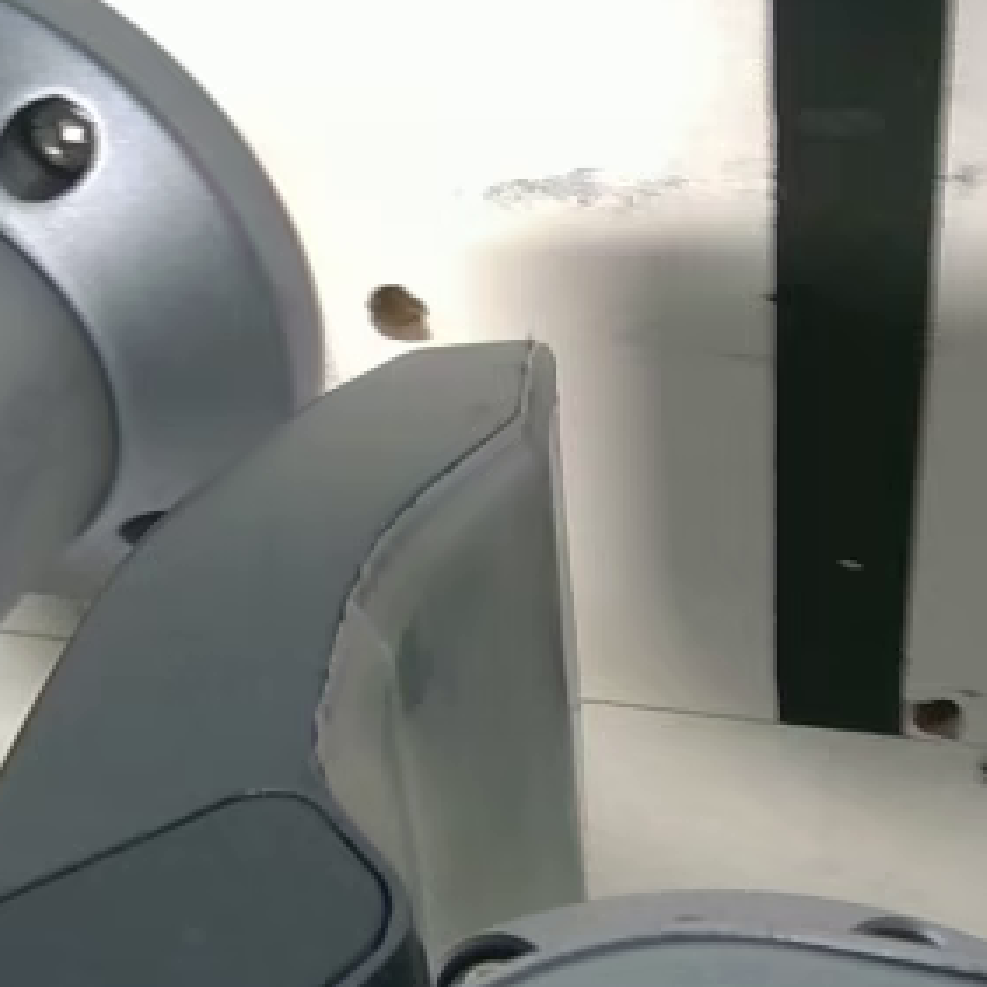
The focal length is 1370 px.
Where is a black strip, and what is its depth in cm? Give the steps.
Position in the image: (862, 166)
Edges: (775, 187), (939, 187)
Size in pixels = 939 − 775 = 164 px
Real size ≈ 1.9 cm
Depth = focal length × real size ÷ size in pixels = 1370 × 1.9 ÷ 164 = 15.9 cm
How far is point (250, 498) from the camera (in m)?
0.098
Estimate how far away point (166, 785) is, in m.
0.077
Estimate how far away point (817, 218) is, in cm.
16.9
